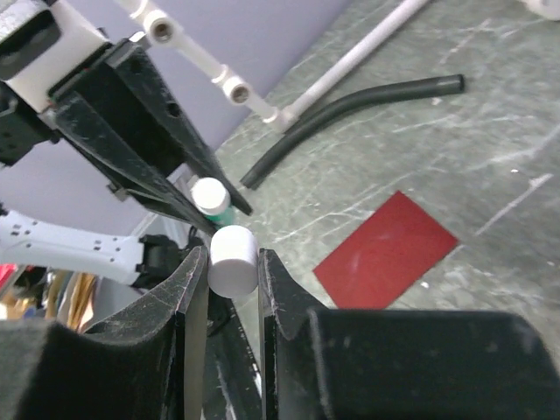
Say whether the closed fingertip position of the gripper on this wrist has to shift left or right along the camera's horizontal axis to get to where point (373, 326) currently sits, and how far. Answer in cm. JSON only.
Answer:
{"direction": "right", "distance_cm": 2.5}

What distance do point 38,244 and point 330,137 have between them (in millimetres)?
464

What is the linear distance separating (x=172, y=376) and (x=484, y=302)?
1.362 feet

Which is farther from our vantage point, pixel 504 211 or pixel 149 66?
pixel 504 211

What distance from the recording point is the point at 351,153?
59.9 cm

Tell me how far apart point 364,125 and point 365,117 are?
0.62 inches

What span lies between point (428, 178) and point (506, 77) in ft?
0.519

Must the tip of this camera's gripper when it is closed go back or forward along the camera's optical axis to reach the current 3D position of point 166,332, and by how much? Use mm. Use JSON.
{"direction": "back", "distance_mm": 77}

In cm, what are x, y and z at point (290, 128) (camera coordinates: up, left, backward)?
(15.1, -1.7, -70.4)

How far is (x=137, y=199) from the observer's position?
27.3 cm

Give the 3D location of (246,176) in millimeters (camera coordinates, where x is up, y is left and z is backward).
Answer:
(61, 63, -691)

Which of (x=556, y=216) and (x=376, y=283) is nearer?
(x=556, y=216)

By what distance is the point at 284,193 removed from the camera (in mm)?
652

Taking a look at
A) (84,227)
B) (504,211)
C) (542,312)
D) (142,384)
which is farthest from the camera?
(84,227)

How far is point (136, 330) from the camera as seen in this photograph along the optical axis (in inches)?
2.70

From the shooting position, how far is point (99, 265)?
1.734 ft

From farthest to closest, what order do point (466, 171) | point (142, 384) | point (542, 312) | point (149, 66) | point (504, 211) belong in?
point (466, 171)
point (504, 211)
point (542, 312)
point (149, 66)
point (142, 384)

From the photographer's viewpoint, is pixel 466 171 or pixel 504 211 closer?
pixel 504 211

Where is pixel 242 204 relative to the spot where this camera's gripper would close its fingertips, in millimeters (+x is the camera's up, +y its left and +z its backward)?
(22, 8, -99)

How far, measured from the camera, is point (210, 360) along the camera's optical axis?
23.64 inches

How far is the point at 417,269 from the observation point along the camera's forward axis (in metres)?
0.466

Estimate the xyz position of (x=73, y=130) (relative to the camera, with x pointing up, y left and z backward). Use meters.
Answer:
(0.044, 0.116, -0.204)

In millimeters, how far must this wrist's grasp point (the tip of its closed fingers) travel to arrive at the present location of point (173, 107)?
128

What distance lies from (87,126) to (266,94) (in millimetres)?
646

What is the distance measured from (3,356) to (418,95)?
59.8cm

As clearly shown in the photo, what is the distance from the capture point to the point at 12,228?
471mm

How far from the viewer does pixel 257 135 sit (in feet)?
2.505
